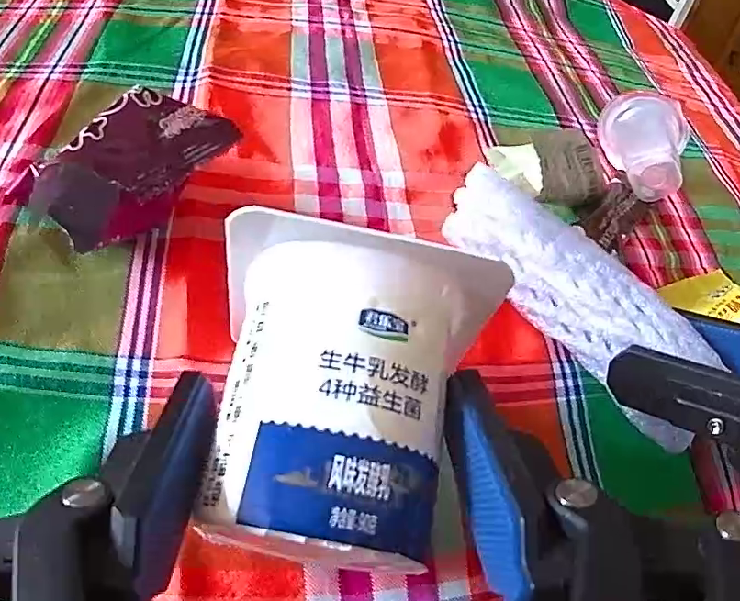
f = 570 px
Query: I want to know how far the spot at (89, 530) is from the camera.
(1) 0.034 meters
(2) 0.070 meters
(3) 0.017 meters
Result: 2
Query: How much more distant than the spot at (227, 497) is the spot at (267, 96)?
(1) 0.132 meters
(2) 0.067 meters
(3) 0.094 meters
(4) 0.186 meters
Result: 1
Query: From where the camera is, is the spot at (691, 367) the more distant one compared to the spot at (596, 30)?
(1) Yes
(2) No
Result: 2
Query: From where this photo was taken, how far away is the spot at (69, 85)?
(1) 0.126 meters
(2) 0.198 meters
(3) 0.311 meters
Result: 2
Query: How far off is the spot at (533, 204) from whoever took this picture?
(1) 0.081 meters
(2) 0.172 meters
Result: 2
Query: The spot at (533, 204) to the spot at (227, 497), how far?
(1) 0.566 meters
(2) 0.129 meters
(3) 0.270 meters
Result: 2
Query: Judging from the image, how far is the spot at (89, 530) from the spot at (691, 367)?
(1) 0.297 meters
(2) 0.207 meters
(3) 0.144 meters
Result: 3
Query: What is the true 3D distance from the spot at (267, 96) to the spot at (596, 30)?
(1) 0.270 meters
(2) 0.450 meters
Result: 1
